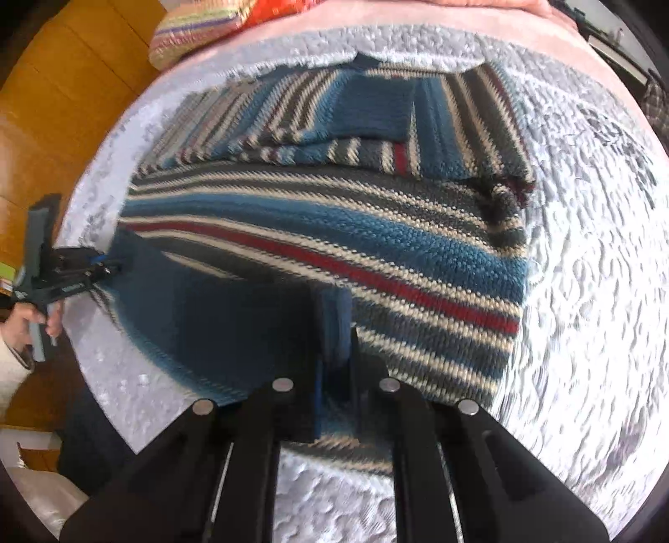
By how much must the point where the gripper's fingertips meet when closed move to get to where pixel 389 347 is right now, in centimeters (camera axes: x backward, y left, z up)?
(-2.8, -3.3, -0.9)

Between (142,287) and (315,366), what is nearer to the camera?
(315,366)

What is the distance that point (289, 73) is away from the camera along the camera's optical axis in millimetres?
279

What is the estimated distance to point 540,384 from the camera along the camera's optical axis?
12.6cm

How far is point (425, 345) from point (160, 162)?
41.3 cm

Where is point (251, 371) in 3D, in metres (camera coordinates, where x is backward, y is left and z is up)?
(-0.146, 0.052, -0.060)

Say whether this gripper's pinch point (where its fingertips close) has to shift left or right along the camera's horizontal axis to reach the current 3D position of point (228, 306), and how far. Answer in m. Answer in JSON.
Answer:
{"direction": "left", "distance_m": 0.072}

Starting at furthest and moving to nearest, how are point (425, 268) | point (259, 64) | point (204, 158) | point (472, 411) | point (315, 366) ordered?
point (259, 64)
point (204, 158)
point (425, 268)
point (315, 366)
point (472, 411)

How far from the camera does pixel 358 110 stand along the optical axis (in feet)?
0.674

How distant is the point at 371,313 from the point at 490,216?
0.113 meters

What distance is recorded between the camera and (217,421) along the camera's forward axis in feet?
0.203

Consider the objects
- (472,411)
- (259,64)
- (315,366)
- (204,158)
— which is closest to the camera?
(472,411)

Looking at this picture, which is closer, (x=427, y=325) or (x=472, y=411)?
(x=472, y=411)

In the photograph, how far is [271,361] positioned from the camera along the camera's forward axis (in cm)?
14.3

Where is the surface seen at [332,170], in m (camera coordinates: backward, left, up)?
(-0.210, 0.003, 0.091)

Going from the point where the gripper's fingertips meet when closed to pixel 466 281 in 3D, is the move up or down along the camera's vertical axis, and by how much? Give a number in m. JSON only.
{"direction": "up", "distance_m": 0.032}

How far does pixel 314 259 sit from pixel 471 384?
0.139 m

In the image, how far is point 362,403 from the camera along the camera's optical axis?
0.236 ft

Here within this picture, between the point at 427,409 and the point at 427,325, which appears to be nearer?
the point at 427,409

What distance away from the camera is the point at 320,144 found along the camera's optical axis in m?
0.207

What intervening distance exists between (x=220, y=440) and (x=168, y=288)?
0.161 meters

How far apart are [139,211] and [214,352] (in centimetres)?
27.9

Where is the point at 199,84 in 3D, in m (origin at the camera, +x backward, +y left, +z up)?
(-0.391, 0.301, 0.422)

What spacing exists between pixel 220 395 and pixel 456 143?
0.256m

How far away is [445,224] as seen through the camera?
0.169m

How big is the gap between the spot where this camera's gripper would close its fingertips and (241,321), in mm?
66

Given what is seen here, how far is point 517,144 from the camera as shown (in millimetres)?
137
